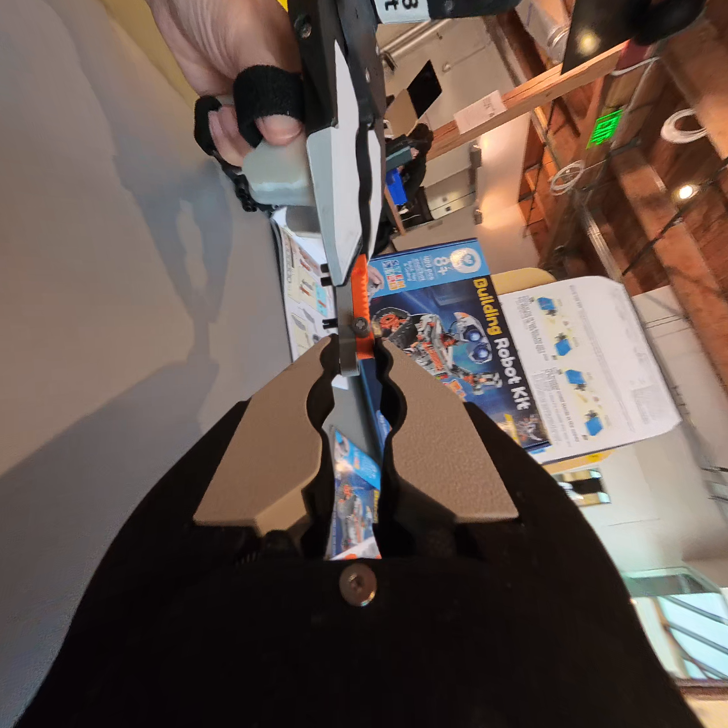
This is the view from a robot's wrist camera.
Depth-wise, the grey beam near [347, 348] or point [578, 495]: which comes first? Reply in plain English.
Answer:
In the comparison between the grey beam near [347, 348] and point [578, 495], the closer to the camera is the grey beam near [347, 348].
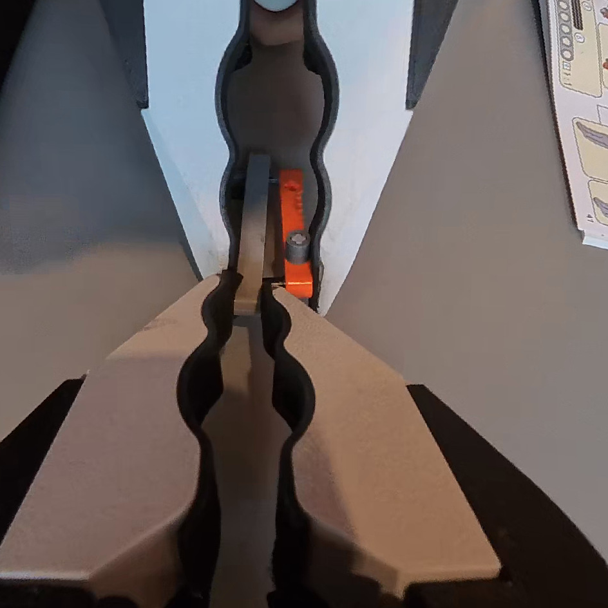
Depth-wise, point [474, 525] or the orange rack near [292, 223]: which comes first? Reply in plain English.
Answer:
In the comparison between point [474, 525] and the orange rack near [292, 223], the closer to the camera is point [474, 525].
